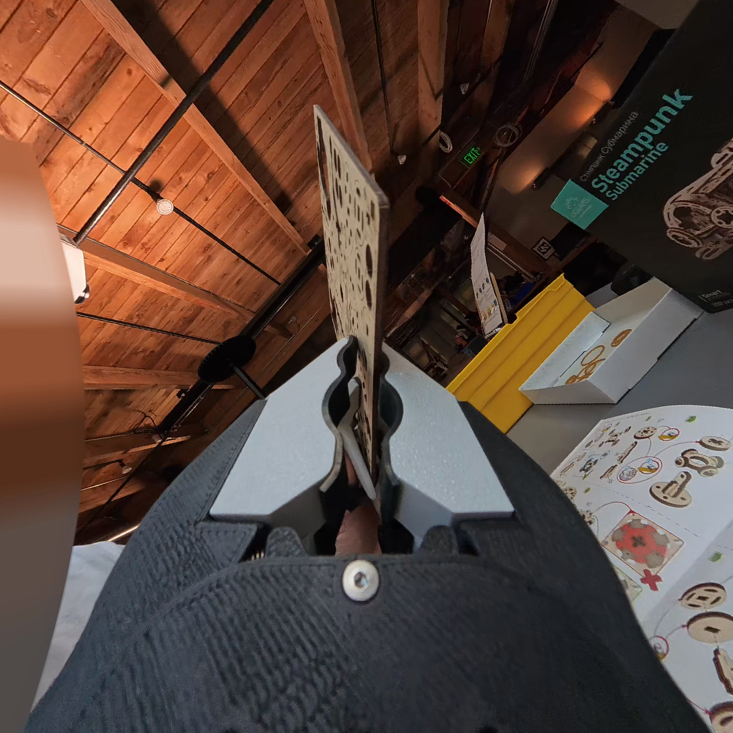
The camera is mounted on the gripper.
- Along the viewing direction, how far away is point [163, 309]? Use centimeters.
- I'd say 340.6 centimeters.
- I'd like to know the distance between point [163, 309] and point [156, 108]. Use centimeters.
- That's roughly 191.0 centimeters.
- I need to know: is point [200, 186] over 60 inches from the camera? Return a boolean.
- True
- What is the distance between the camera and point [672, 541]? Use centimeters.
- About 14.6 centimeters from the camera.
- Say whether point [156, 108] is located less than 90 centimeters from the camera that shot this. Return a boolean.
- False
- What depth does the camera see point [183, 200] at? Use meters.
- Roughly 2.692 meters.
